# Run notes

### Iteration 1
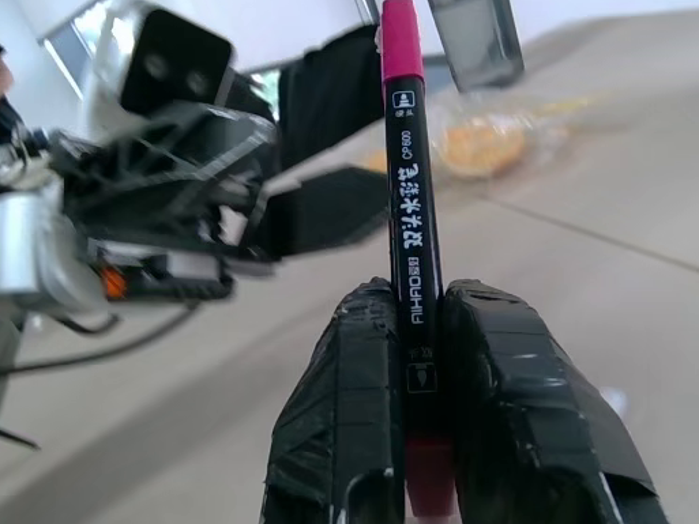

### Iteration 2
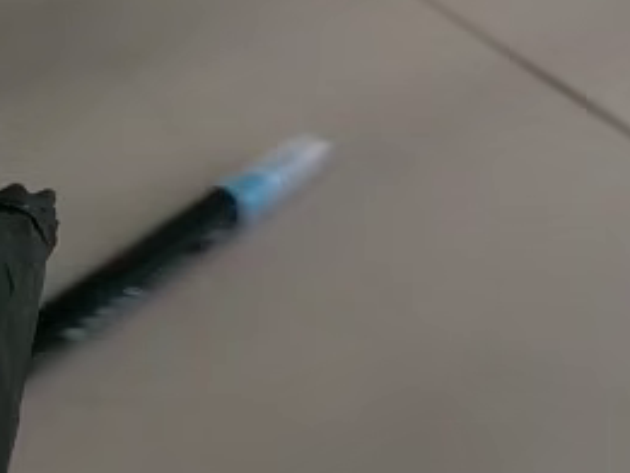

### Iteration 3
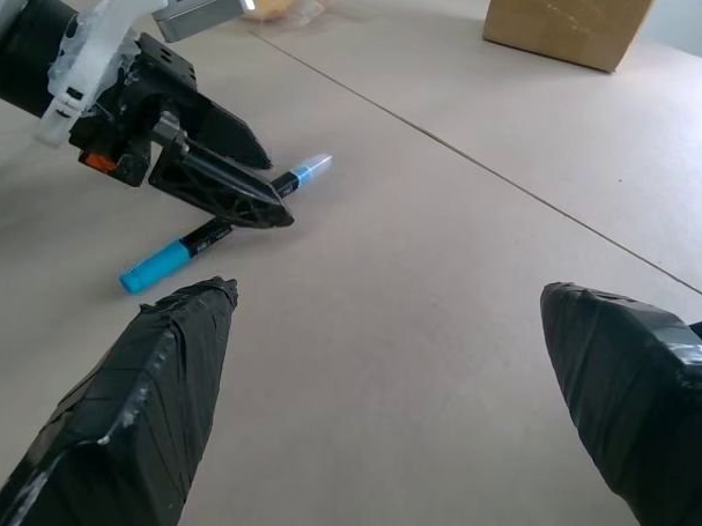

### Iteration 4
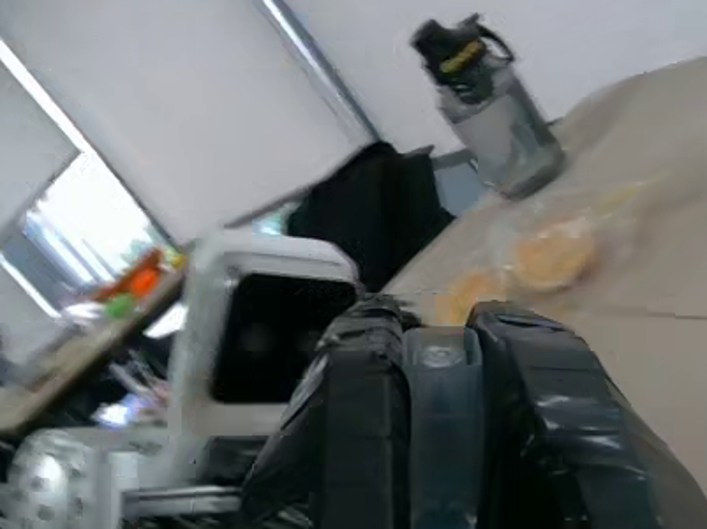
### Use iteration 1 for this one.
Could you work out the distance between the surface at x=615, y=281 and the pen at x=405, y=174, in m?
0.214


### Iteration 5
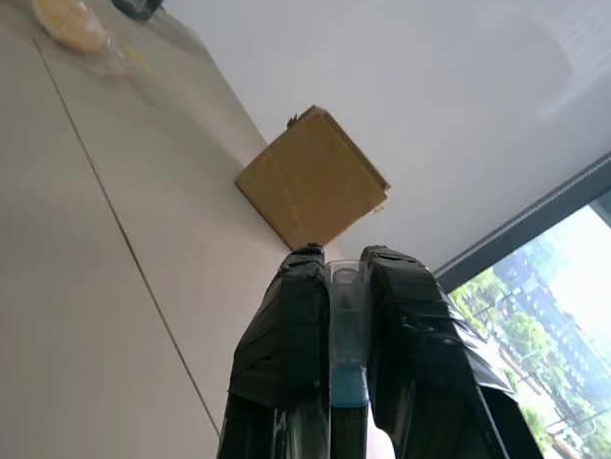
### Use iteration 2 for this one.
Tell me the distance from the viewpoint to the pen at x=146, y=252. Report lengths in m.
0.212

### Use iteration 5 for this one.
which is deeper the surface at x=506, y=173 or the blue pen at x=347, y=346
surface at x=506, y=173

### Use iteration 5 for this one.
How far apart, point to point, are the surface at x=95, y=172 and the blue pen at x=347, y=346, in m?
0.306

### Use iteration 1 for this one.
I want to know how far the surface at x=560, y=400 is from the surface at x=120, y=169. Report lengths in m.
0.169

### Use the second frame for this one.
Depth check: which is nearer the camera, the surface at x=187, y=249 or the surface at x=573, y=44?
surface at x=187, y=249

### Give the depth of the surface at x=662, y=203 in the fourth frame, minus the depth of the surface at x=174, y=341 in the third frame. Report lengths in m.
0.442

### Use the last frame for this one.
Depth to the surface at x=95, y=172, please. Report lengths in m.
0.316

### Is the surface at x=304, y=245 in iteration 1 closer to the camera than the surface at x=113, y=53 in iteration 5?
Yes

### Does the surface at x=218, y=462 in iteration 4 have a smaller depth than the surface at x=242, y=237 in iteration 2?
Yes

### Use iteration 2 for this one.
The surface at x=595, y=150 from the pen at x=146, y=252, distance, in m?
0.132

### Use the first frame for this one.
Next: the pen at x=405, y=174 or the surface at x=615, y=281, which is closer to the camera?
pen at x=405, y=174

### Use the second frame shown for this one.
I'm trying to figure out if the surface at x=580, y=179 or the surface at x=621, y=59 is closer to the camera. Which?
surface at x=580, y=179

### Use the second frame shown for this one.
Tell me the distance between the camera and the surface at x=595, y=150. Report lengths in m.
0.270

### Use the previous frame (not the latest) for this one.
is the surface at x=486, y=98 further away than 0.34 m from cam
Yes

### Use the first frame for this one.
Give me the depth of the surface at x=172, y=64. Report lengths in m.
0.204

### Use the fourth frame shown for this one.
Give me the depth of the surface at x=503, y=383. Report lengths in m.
0.073

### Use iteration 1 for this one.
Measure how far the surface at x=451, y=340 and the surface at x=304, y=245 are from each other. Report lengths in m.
0.120

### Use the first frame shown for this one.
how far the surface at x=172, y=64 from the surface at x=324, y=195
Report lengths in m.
0.079

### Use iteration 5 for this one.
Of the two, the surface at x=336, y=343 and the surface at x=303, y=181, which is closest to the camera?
surface at x=336, y=343

